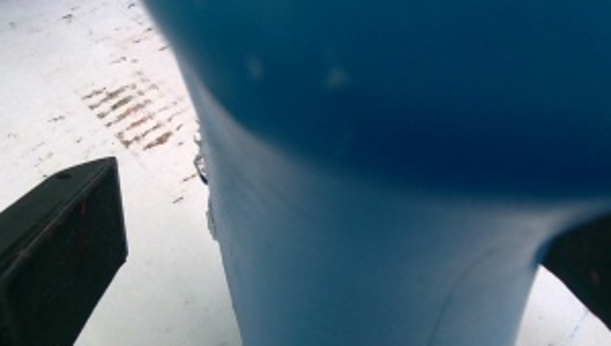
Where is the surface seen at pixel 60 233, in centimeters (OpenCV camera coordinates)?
(-3.8, 0.9, 6.8)

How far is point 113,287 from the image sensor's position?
17.4 cm

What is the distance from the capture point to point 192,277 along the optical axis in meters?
0.18

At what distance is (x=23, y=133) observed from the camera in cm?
23.9

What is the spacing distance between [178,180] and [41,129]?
9.5 centimetres

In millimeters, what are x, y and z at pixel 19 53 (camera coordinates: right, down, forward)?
(-201, -84, 298)

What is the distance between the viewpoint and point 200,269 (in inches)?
7.07

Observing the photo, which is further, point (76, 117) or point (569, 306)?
point (76, 117)

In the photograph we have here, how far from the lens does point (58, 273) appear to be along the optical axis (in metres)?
0.07

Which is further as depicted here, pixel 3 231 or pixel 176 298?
pixel 176 298

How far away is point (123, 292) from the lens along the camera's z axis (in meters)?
0.17

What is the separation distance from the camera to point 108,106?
253 mm

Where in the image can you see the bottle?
[387, 58]

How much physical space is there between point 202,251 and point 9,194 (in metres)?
0.10

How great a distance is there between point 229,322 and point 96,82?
0.19m

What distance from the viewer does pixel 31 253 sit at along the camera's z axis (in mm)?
62

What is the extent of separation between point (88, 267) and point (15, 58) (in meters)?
0.29

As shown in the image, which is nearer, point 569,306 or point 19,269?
point 19,269
